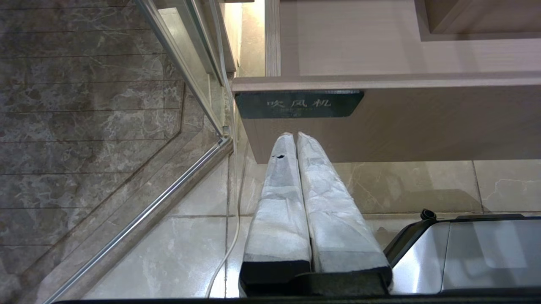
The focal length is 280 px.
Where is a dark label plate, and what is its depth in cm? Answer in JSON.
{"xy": [298, 104], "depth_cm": 21.4}
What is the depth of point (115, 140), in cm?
61.0
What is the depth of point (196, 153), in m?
0.589
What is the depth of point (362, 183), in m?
0.605
